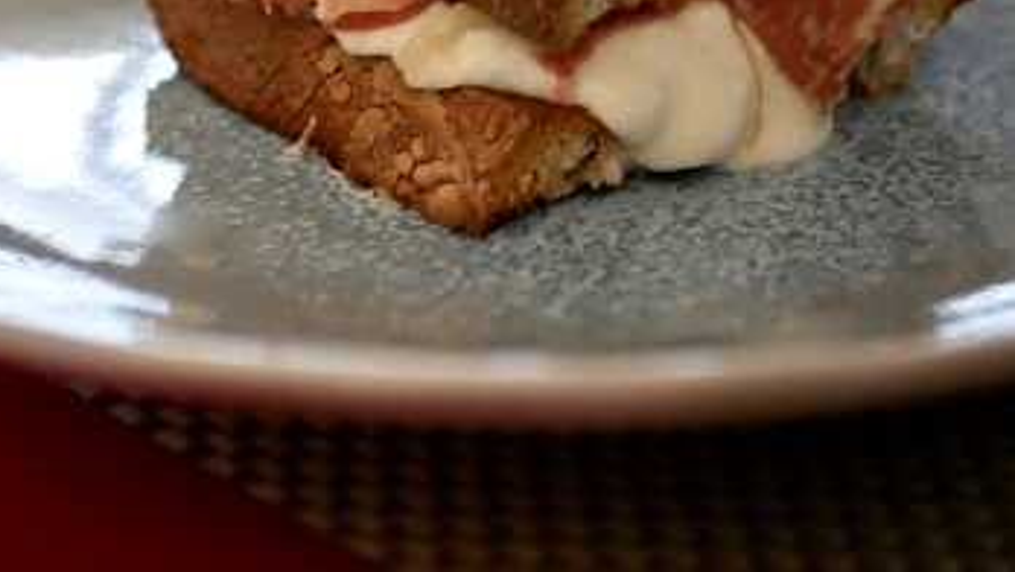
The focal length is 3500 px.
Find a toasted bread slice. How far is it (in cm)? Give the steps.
Position in the image: (436, 126)
Edge pixels: (185, 68), (891, 86)
Size in pixels = √((891 − 185)² + (86 − 68)²) = 706 px
True size ≈ 9.8 cm
Depth = focal length × true size / size in pixels = 3500 × 9.8 / 706 = 48.6 cm
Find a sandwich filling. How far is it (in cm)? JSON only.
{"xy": [619, 65], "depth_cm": 47.7}
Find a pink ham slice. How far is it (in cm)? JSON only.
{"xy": [771, 4], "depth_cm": 49.3}
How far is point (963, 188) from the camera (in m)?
0.479
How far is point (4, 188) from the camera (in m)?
0.475
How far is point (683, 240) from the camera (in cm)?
46.5
